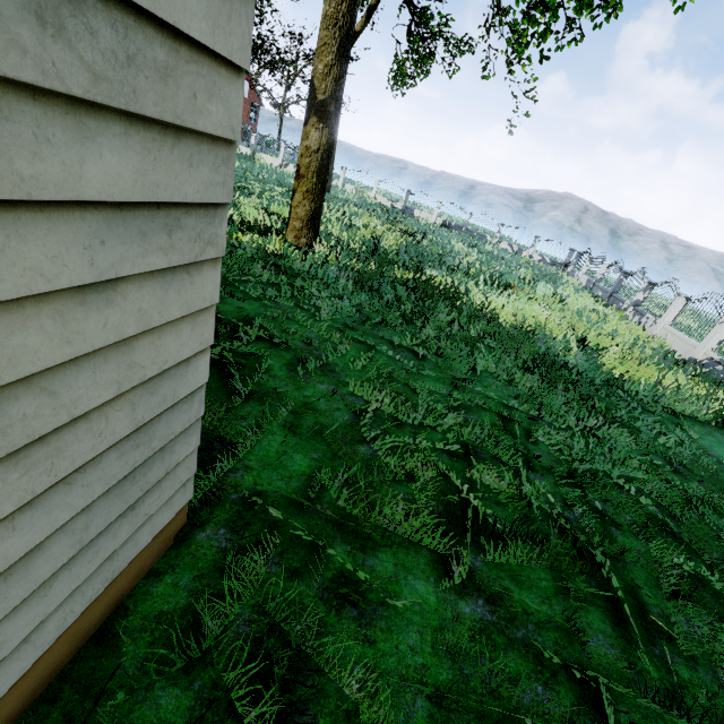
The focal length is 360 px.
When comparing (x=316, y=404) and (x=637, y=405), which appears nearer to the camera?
(x=316, y=404)

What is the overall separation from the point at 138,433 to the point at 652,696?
3994mm

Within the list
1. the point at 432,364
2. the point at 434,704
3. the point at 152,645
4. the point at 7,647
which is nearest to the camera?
the point at 7,647

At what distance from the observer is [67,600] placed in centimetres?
170

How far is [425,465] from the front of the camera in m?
4.23

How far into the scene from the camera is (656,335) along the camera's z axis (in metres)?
16.0

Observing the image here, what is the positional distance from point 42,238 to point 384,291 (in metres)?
9.01

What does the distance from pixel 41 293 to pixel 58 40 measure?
0.62 metres

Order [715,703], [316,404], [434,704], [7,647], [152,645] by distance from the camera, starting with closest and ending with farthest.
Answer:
[7,647]
[152,645]
[434,704]
[715,703]
[316,404]

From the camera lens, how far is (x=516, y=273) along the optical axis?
60.4ft

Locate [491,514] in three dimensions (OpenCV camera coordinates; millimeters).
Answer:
(1388, 1630, 3879)

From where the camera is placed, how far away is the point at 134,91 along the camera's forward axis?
1.04 meters

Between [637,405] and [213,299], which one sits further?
[637,405]

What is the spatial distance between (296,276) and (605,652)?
8.17 meters

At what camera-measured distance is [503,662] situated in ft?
8.13

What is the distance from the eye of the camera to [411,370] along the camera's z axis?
6281 millimetres

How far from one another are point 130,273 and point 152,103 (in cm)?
54

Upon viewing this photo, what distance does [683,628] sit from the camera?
3.26 metres

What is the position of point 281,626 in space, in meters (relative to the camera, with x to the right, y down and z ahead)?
(-0.53, 1.74, 2.39)

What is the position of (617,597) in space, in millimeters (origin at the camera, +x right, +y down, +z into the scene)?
(2420, 2237, 3434)

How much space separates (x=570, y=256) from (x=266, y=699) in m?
37.0

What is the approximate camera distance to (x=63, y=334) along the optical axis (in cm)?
114

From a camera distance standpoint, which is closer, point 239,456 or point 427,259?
point 239,456
